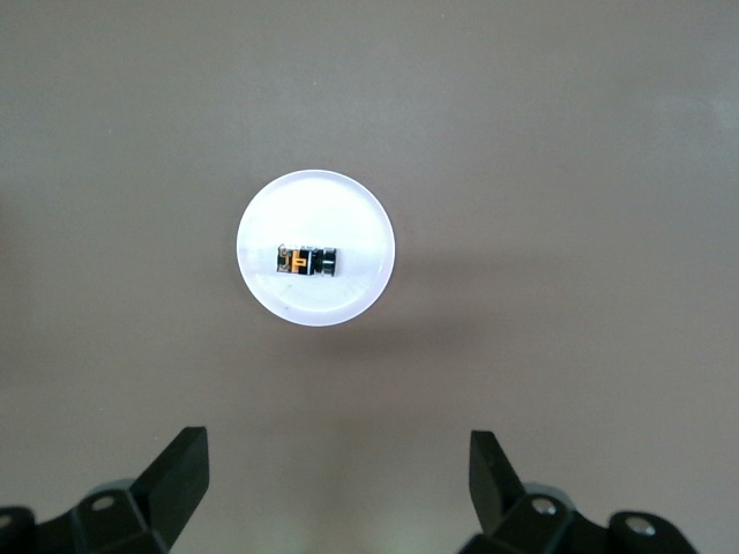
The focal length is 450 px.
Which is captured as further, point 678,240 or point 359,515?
point 359,515

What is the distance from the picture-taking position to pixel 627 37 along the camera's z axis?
50.5 centimetres

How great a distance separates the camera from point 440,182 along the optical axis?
0.532 meters

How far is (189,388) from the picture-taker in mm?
569

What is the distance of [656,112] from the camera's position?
522 mm

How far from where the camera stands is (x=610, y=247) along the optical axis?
1.808ft

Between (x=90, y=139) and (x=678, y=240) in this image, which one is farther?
(x=678, y=240)

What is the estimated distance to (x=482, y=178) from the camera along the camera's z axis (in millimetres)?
532

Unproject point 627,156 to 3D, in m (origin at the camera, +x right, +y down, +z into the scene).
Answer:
(0.306, -0.147, 0.531)

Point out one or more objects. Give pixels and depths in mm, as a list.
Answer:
- plate (346,219): 536 mm
- switch (306,260): 511 mm

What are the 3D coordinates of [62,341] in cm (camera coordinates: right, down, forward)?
(-38.7, 7.8, 55.3)

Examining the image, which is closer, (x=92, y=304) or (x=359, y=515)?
(x=92, y=304)

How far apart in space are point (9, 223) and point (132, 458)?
329 millimetres

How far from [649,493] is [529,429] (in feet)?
0.657

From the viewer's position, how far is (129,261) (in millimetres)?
537

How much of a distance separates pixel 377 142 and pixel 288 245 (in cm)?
16.1

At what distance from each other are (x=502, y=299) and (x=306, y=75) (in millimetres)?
354

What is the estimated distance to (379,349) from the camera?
56.8 cm
